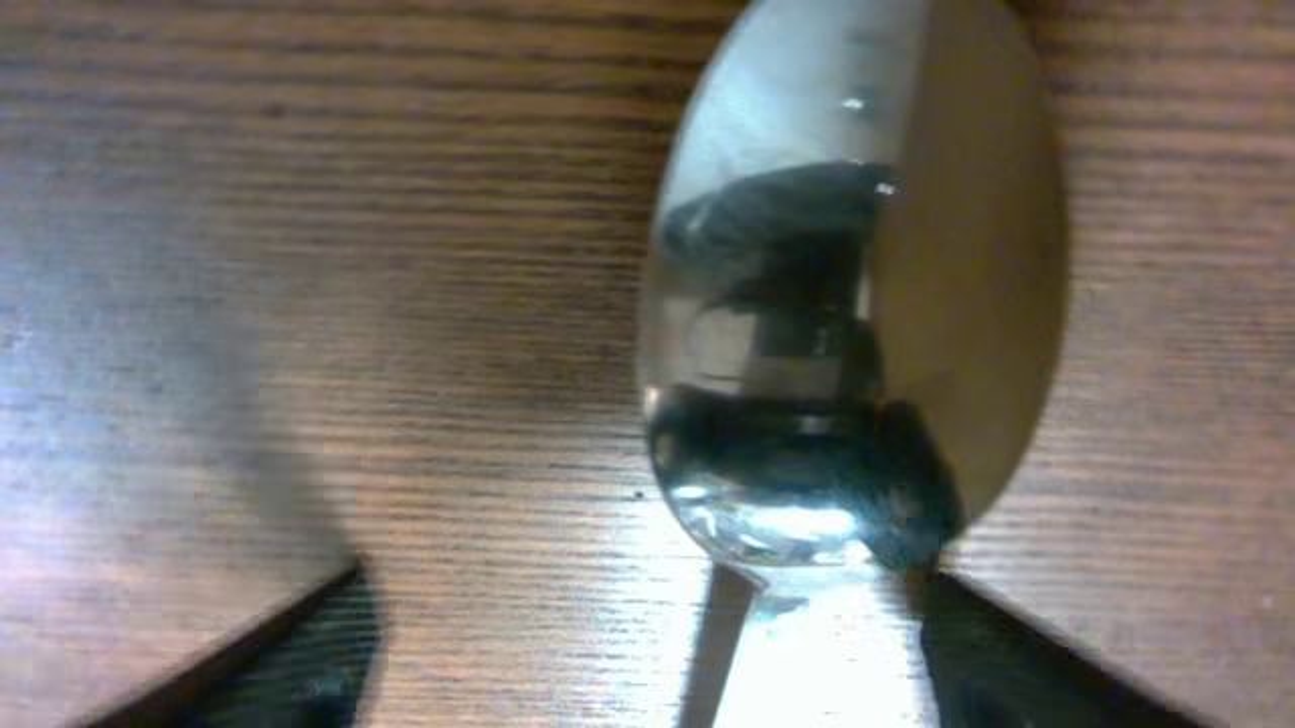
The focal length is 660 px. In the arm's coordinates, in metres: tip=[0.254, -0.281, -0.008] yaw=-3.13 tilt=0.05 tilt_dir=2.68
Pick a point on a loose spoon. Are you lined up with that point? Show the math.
Loose spoon: at (850, 263)
Spot straight below the gripper: (639, 594)
Offset right in the image ~ 0.021 m
Offset up in the image ~ 0.053 m
Image right, in the arm's axes = (cos(yaw), sin(yaw)) = (cos(-3.13), sin(-3.13)) = (-1.000, -0.012)
Image up, in the arm's axes = (-sin(yaw), cos(yaw)) = (0.012, -1.000)
Move = offset right * image right + offset up * image up = 0.021 * (-1.000, -0.012) + 0.053 * (0.012, -1.000) = (-0.020, -0.053) m
Goal = tip + move = (0.254, -0.281) + (-0.020, -0.053) = (0.234, -0.334) m
Distance to move = sqrt((-0.020)**2 + (-0.053)**2) = 0.057 m
Lined up (within 0.02 m)? 0.057 >= 0.02, so no
